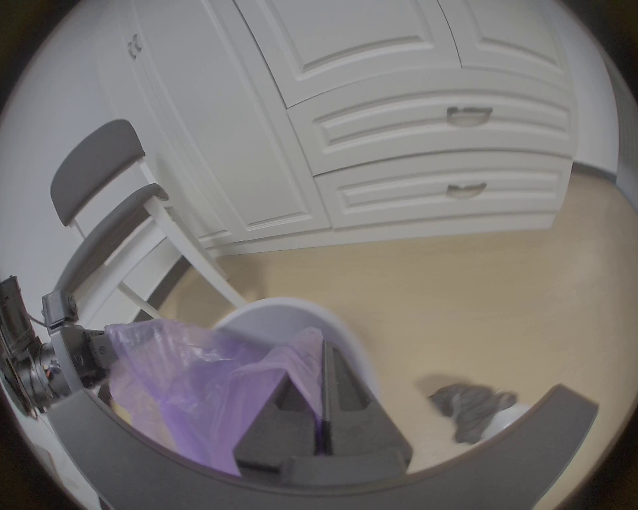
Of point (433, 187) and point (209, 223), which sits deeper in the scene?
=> point (209, 223)
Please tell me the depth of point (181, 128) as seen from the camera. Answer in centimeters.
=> Around 38.6 centimetres.
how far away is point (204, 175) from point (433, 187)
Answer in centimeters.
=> Straight line: 72.6 centimetres.
